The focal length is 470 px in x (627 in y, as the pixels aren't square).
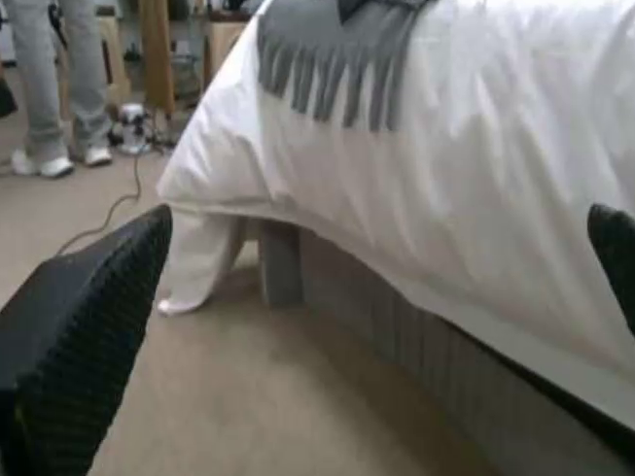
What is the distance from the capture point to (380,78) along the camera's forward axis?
66.3cm

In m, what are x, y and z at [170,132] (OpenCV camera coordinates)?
(-0.737, -0.402, 2.418)

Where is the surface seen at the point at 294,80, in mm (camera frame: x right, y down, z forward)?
(-40, -211, 840)

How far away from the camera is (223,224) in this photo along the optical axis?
42.75 inches

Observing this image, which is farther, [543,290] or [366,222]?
[366,222]

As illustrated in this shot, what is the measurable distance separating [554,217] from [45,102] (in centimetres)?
194.2

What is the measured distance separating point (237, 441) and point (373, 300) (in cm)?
33.8

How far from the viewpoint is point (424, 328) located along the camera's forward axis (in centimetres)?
87.3

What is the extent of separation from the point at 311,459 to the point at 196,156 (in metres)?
0.524

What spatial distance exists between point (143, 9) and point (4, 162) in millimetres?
1167

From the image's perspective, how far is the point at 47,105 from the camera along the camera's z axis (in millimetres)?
1872

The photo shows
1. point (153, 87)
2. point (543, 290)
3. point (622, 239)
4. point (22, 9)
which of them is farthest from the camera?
point (153, 87)

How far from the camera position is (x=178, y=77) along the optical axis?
3.251 metres

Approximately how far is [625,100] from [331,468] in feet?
1.842

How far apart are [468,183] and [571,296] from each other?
14.9 centimetres

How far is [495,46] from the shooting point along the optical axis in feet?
1.725

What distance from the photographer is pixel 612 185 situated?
429mm

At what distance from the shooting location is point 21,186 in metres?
1.856

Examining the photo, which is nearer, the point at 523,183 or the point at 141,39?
the point at 523,183

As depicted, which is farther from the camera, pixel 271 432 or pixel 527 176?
pixel 271 432

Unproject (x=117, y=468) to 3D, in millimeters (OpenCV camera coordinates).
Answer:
(-315, 273, 773)

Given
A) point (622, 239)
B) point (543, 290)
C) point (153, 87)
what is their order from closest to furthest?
point (622, 239)
point (543, 290)
point (153, 87)

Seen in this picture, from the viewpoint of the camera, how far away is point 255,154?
950mm
